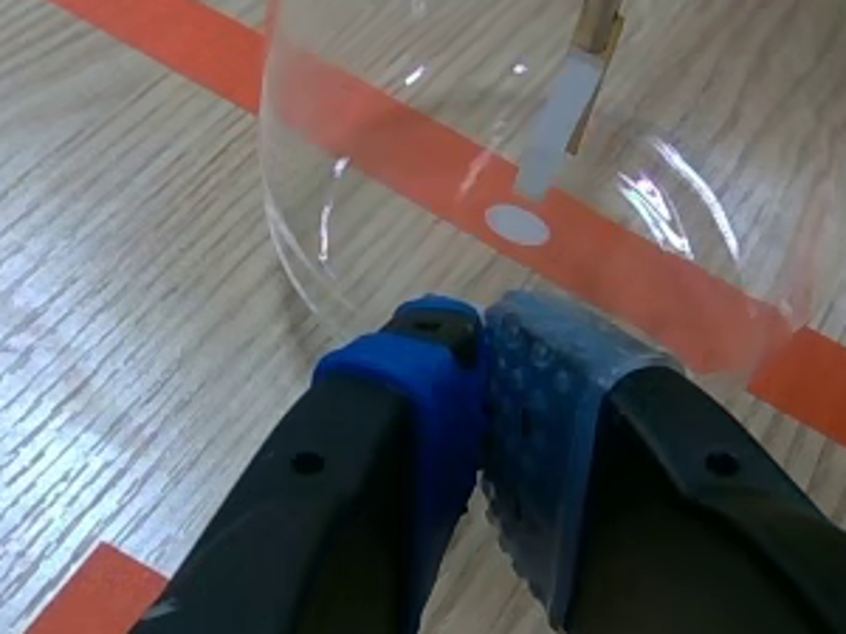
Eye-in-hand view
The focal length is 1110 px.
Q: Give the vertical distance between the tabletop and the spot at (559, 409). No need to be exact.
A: 61 millimetres
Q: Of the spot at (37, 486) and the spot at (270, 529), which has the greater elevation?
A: the spot at (270, 529)
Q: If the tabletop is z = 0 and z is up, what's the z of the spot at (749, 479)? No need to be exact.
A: 73 millimetres
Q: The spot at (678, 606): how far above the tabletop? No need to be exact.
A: 66 millimetres
